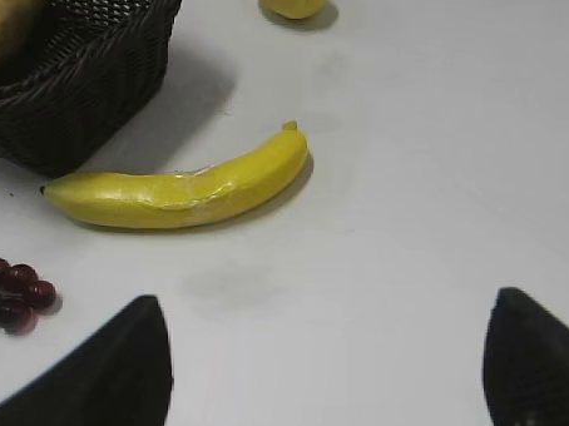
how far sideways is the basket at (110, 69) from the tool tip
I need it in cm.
left by 12.9 cm
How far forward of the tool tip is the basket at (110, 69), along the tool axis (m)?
around 0.284 m
